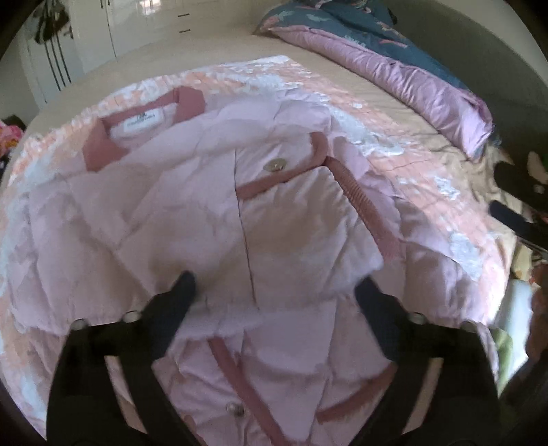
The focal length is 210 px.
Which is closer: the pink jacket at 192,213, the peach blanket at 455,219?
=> the pink jacket
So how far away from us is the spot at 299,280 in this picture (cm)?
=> 13 cm
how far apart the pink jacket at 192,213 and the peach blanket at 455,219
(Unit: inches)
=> 14 in
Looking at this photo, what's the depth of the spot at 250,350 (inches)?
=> 6 in
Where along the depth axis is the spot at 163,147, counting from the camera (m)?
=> 0.21 m
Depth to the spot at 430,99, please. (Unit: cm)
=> 40 cm
